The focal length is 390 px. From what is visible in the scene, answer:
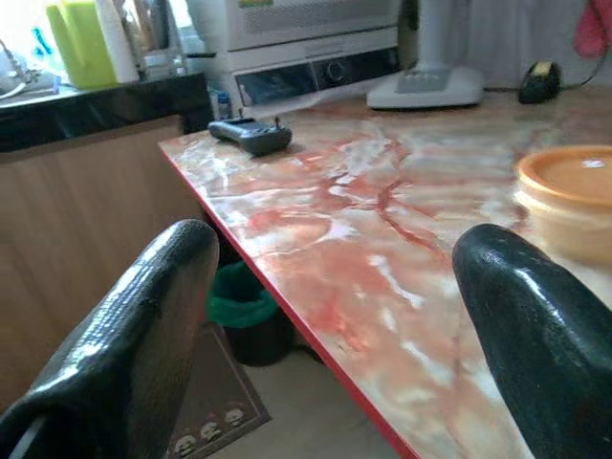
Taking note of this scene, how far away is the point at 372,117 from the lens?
2.458 ft

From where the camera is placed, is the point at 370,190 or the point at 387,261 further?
the point at 370,190

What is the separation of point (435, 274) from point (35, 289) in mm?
1008

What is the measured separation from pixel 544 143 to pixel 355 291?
1.265ft

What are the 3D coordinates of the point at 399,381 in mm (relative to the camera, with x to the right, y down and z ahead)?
(52, 88, 224)

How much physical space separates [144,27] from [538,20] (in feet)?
2.959

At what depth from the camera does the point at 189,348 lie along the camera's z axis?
84 mm

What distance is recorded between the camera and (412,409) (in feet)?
0.680

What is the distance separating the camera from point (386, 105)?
757mm

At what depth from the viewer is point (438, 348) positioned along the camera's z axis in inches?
9.45

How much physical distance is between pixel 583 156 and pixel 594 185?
0.098ft

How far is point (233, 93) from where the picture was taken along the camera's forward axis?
3.101ft

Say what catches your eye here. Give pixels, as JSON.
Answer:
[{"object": "tub", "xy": [569, 192]}, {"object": "green bin", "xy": [244, 295]}]

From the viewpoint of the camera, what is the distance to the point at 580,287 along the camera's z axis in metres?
0.070

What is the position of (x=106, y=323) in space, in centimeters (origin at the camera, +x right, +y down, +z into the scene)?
(-3.2, 1.5, 6.2)

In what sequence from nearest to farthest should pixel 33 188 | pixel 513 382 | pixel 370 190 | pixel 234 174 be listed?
1. pixel 513 382
2. pixel 370 190
3. pixel 234 174
4. pixel 33 188

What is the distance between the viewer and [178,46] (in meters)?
0.984

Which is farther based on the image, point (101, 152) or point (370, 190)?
point (101, 152)
